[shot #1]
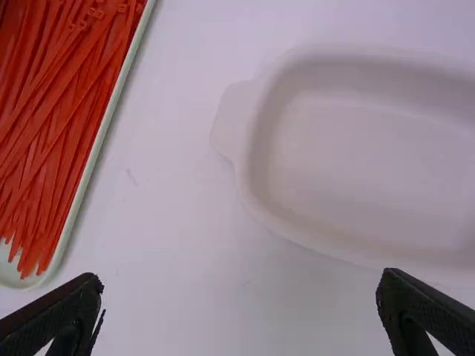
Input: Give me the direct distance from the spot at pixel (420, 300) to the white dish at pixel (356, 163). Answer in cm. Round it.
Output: 17 cm.
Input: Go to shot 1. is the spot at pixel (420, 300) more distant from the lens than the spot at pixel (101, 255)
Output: Nope.
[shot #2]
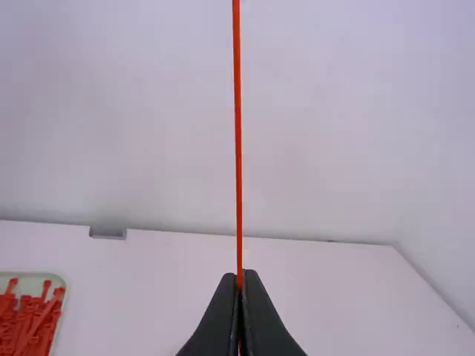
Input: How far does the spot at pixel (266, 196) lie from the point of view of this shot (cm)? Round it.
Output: 66 cm.
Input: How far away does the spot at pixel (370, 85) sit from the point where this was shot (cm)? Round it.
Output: 59 cm.
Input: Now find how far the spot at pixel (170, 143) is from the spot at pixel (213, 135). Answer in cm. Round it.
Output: 8 cm.
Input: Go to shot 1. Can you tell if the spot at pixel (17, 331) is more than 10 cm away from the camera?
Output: Nope.
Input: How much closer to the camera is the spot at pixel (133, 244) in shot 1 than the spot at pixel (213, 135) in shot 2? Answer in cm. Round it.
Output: 30 cm.
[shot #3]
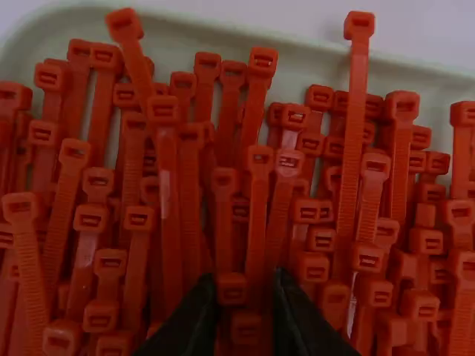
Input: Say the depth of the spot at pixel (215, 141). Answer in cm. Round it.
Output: 10 cm.
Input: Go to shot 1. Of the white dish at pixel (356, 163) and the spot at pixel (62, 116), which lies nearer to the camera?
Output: The white dish at pixel (356, 163).
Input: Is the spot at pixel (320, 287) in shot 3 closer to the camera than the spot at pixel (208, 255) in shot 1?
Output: Yep.
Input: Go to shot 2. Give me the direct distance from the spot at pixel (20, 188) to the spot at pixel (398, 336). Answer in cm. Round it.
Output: 76 cm.
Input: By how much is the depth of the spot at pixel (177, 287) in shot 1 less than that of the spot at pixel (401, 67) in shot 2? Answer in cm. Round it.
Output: 35 cm.
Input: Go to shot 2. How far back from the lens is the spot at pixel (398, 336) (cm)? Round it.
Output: 58 cm.
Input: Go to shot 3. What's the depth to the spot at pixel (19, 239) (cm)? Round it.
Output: 8 cm.
